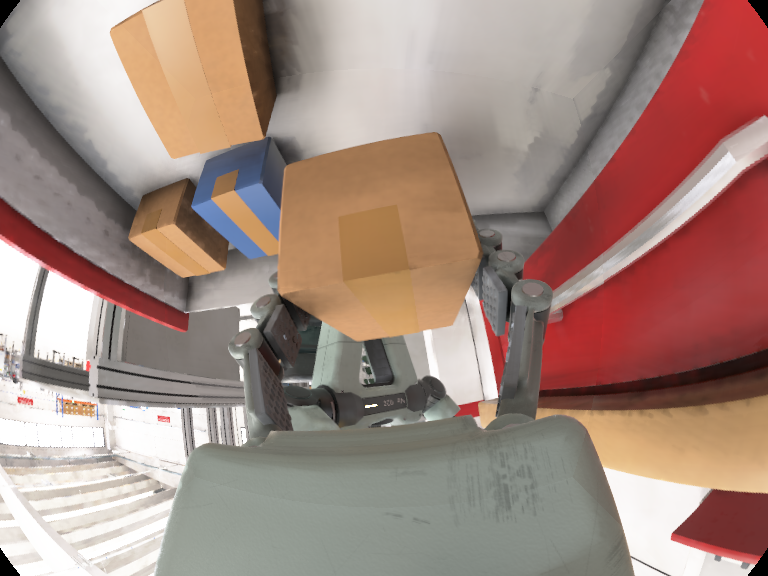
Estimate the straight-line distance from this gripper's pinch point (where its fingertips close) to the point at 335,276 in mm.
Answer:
52

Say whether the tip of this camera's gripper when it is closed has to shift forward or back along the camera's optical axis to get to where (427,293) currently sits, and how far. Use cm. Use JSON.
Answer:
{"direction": "back", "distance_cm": 2.2}

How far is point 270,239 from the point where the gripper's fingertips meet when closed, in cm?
16.7

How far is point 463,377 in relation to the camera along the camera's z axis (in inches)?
101.63

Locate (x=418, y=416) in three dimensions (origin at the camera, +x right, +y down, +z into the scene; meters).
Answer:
(0.091, 0.340, 0.683)

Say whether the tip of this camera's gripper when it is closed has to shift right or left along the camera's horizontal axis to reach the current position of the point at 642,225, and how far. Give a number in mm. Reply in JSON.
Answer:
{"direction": "right", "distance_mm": 97}

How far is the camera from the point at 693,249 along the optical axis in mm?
70

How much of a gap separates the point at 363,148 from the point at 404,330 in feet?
0.42

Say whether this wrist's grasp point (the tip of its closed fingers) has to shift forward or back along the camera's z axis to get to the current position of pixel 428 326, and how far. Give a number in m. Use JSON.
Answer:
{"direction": "forward", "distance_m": 0.054}

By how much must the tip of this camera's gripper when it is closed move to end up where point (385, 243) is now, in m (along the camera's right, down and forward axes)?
(0.000, -0.002, -0.047)

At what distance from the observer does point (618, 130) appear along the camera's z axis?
18.8 cm

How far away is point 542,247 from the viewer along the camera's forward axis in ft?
0.70

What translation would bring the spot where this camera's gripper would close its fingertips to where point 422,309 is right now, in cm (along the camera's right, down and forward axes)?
(2.1, 2.6, 0.5)

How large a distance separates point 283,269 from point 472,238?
7.3 centimetres

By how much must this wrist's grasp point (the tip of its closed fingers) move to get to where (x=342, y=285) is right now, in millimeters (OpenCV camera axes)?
(-16, 13, -45)

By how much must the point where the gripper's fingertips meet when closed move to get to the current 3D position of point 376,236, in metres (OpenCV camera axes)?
(-0.003, -0.005, -0.046)

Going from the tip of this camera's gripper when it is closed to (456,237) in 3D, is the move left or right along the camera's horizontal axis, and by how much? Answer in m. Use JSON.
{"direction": "right", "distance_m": 0.026}

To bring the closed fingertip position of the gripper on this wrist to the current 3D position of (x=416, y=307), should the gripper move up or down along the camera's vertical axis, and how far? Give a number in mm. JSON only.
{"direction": "down", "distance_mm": 24}

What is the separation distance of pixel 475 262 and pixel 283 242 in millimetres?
77

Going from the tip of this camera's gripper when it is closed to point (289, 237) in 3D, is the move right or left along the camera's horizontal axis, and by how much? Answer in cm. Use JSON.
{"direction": "left", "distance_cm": 3.9}
